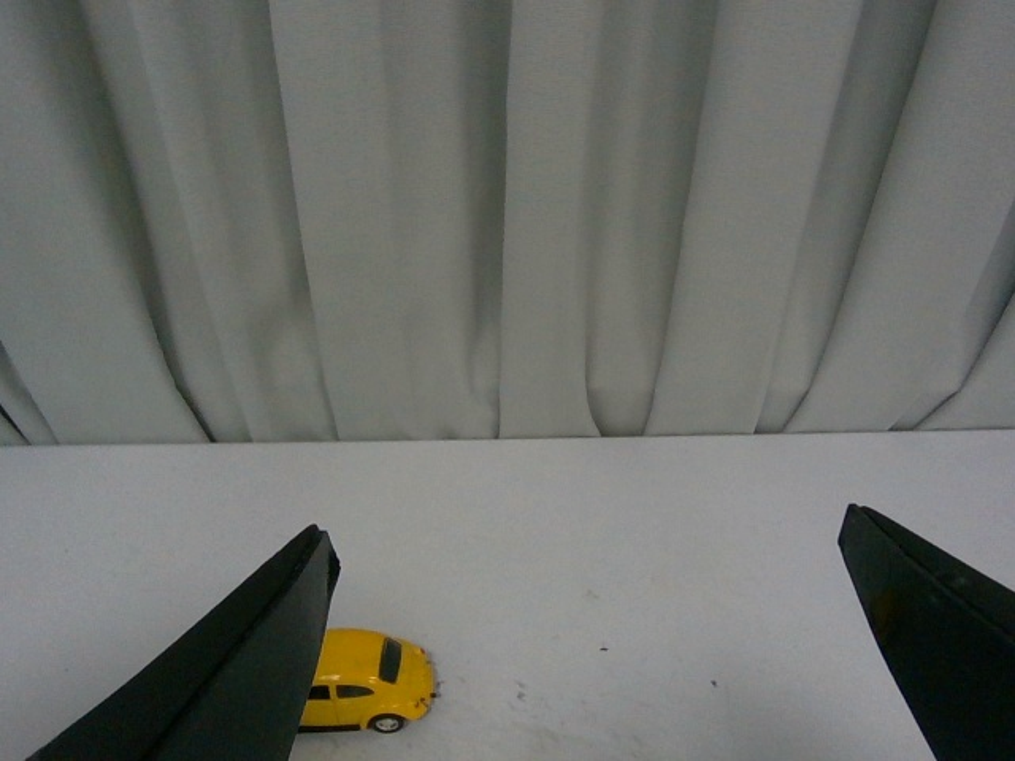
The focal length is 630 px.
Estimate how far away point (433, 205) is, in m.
0.43
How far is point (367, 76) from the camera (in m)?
0.37
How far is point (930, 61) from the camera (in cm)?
37.2
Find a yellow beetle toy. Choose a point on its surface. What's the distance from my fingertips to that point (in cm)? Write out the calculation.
Where the fingertips would meet: at (557, 529), depth ≈ 10.0 cm
Yellow beetle toy: at (368, 682), depth ≈ 32.4 cm
Ahead = object depth - fingertip depth = 32.4 - 10.0 = 22.4 cm
Right of the fingertips ≈ -8.0 cm
Down from the fingertips ≈ 13.0 cm
Straight-line distance = √(ahead² + right² + down²) = √(22.4² + (-8.0)² + 13.0²) = 27.1 cm
